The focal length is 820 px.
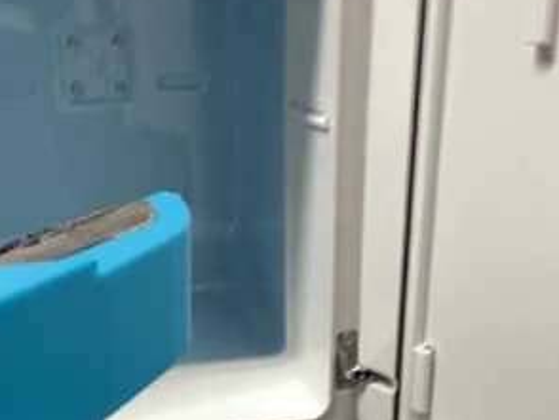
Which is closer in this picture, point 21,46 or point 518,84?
point 518,84

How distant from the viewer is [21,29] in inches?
22.14

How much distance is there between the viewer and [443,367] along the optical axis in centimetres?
39.1

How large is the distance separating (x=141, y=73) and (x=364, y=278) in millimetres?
253

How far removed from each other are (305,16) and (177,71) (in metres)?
0.176

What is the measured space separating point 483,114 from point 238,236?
11.60 inches

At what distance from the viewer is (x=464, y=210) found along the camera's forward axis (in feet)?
1.207

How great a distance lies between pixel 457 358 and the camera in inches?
15.12

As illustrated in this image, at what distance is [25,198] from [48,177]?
0.90 inches

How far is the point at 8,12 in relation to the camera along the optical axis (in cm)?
55.8

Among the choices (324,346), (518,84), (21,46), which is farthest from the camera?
(21,46)

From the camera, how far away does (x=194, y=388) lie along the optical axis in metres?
0.481

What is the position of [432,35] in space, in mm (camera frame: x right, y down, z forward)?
(63, -72, 363)

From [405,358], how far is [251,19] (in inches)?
9.90

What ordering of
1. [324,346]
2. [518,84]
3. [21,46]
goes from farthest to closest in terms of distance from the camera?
[21,46], [324,346], [518,84]

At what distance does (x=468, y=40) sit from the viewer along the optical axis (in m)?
0.354

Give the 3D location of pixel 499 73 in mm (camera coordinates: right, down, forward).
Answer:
(86, -53, 345)

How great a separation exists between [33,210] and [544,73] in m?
0.389

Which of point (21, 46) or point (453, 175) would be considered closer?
point (453, 175)

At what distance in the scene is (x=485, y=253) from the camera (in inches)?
14.30

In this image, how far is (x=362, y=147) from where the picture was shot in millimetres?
409

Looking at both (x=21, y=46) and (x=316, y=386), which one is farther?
(x=21, y=46)

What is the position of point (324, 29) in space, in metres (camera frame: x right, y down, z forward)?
(0.021, -0.085, 0.412)
